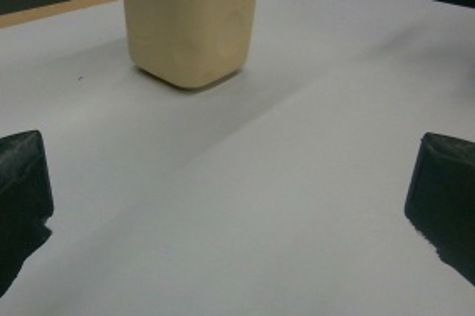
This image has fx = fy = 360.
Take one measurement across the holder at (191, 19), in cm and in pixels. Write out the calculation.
Physical size: about 9.7 cm
Edges: (126, 24), (251, 24)
Apparent size = 251 - 126 = 125 px
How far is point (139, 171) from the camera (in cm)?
21.1
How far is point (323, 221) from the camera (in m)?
0.189
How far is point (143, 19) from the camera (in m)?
0.267
